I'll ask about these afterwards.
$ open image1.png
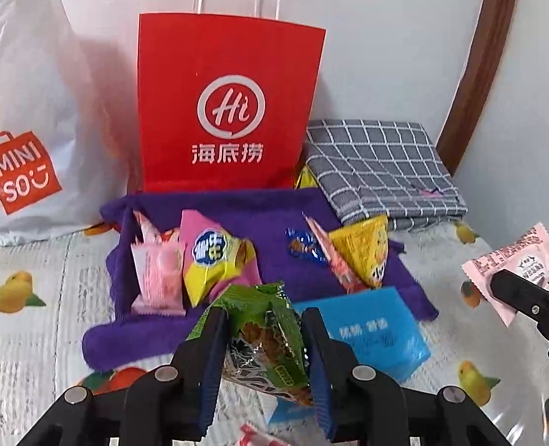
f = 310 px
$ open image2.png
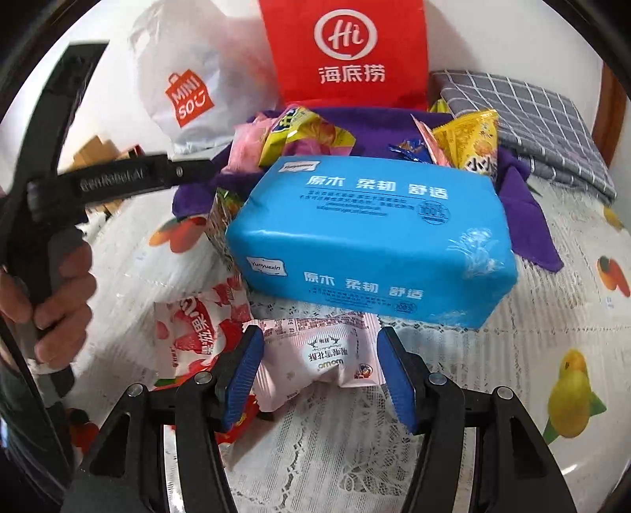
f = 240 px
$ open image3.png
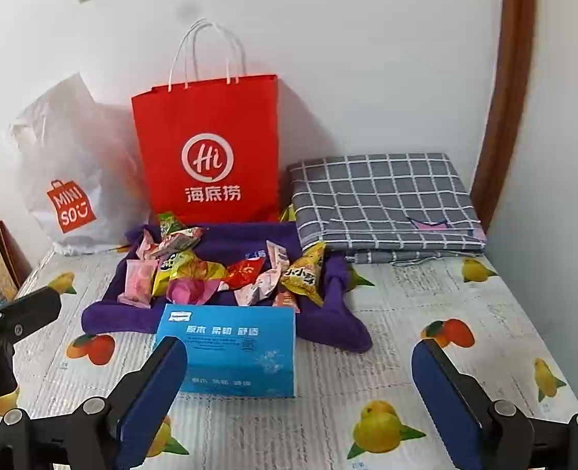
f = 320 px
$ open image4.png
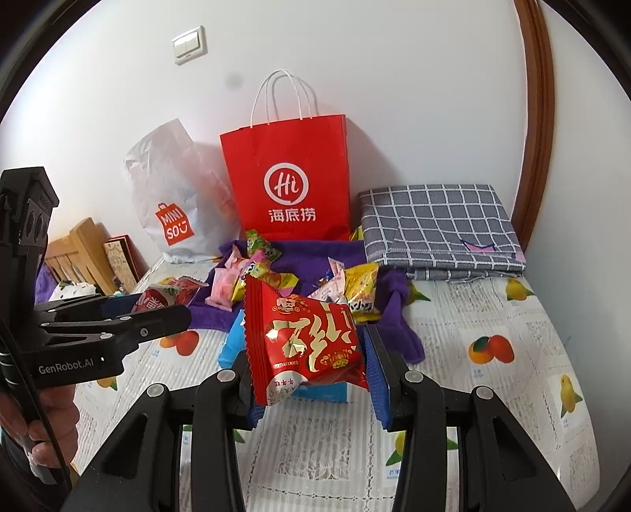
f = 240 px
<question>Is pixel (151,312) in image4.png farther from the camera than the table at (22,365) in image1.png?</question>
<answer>No</answer>
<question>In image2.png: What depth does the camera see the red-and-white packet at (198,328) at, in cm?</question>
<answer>13.1</answer>
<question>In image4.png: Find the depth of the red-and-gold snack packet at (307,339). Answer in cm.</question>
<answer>9.4</answer>
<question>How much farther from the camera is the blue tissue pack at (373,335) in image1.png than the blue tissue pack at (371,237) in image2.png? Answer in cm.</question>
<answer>13.3</answer>
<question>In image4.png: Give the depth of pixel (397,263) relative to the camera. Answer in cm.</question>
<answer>38.2</answer>
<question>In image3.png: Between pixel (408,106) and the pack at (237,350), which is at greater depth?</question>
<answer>pixel (408,106)</answer>
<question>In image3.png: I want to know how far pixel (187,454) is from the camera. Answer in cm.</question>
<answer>25.2</answer>
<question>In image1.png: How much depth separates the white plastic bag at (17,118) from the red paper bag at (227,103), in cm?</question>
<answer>13.2</answer>
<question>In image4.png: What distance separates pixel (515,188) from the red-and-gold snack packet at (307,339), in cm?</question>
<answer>67.0</answer>
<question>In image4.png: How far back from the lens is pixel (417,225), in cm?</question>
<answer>45.2</answer>
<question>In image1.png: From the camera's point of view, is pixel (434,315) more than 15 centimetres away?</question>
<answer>Yes</answer>
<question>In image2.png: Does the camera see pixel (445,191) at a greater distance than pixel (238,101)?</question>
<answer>No</answer>
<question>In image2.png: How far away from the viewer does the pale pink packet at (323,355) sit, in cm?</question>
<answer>11.1</answer>
